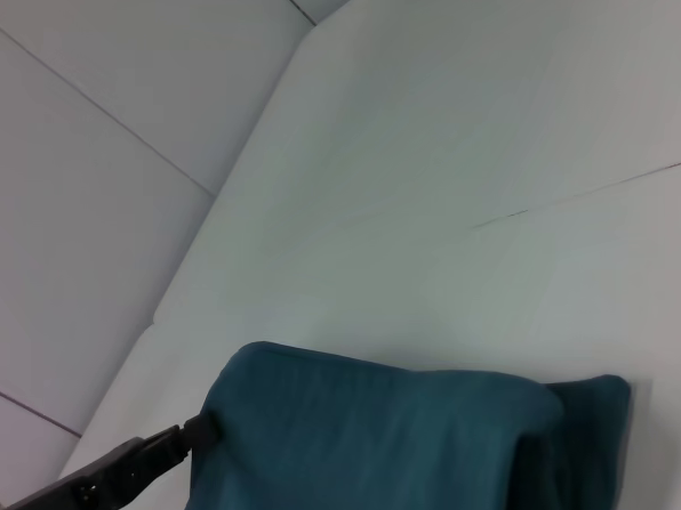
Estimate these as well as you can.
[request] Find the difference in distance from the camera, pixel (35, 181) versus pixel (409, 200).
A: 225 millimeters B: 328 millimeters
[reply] B: 328 millimeters
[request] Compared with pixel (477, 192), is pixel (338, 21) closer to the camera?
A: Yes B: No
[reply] B: No
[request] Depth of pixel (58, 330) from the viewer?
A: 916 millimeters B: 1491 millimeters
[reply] A: 916 millimeters
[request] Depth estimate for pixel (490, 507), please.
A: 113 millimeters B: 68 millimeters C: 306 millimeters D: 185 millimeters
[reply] C: 306 millimeters
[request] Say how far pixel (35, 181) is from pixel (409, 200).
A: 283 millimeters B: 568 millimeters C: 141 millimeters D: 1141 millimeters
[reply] B: 568 millimeters
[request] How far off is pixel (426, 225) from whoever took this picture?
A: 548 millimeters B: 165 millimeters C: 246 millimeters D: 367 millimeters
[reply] A: 548 millimeters
